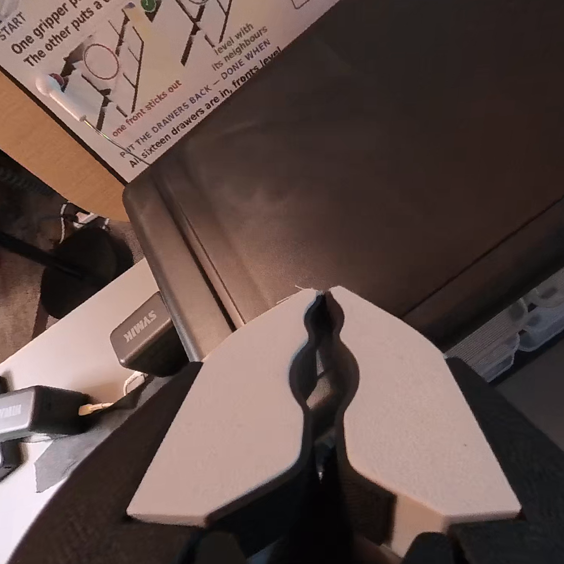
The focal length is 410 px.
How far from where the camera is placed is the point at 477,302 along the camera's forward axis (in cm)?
12.7

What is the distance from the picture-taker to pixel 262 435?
75 mm

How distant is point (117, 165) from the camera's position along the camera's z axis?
0.911 feet

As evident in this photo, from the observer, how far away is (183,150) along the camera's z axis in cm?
21.7

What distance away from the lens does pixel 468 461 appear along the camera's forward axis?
0.07 m

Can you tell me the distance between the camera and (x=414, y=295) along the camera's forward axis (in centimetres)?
13.4

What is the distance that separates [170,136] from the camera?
0.27 meters

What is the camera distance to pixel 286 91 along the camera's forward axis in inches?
7.90

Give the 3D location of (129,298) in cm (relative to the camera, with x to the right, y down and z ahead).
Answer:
(-17.5, 2.6, 50.9)

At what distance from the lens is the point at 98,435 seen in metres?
0.45
